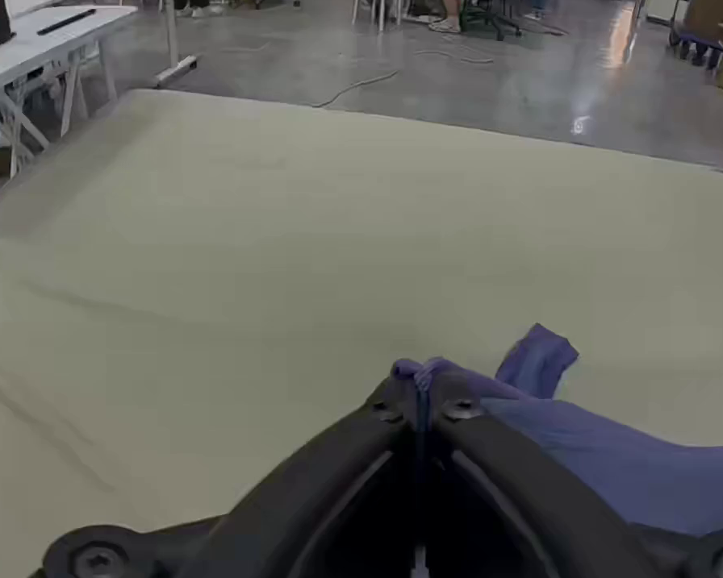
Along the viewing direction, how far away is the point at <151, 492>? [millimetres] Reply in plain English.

The point at <151, 492> has a depth from the camera of 454 millimetres.

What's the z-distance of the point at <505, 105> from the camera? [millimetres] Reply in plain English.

The point at <505, 105> has a depth from the camera of 2445 millimetres.

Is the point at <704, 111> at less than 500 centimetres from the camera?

yes

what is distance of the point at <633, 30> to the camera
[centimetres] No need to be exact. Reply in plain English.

The depth of the point at <633, 30> is 459 centimetres.

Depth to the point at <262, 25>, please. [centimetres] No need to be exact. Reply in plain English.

Relative to the camera, the point at <262, 25> sits at a depth of 330 centimetres.

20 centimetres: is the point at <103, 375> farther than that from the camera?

yes

